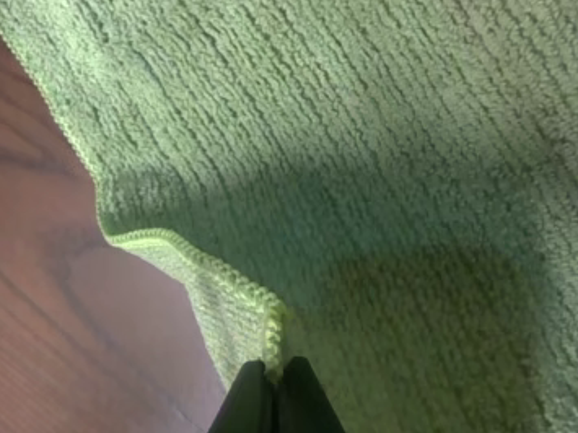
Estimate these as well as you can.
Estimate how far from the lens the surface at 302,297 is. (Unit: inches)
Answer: It's 6 in away.
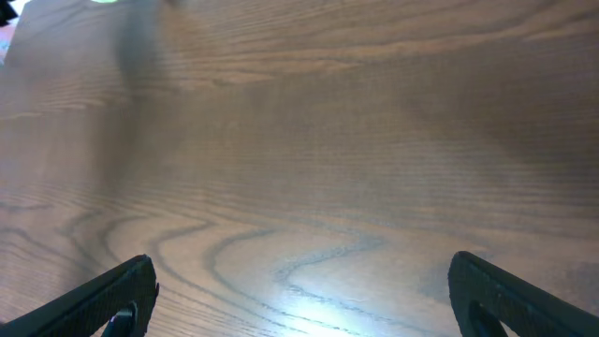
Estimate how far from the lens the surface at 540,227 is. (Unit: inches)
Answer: It's 9 in away.
